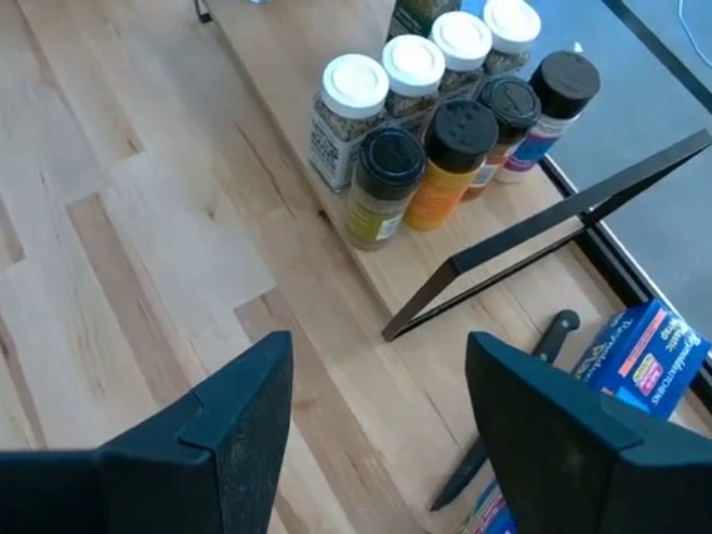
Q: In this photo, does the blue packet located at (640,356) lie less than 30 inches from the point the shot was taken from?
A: Yes
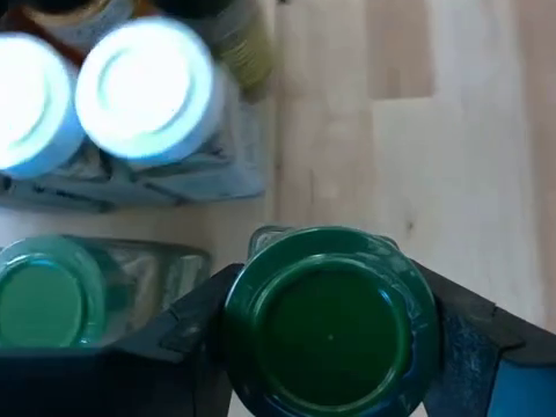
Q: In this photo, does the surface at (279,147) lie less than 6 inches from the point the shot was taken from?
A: No
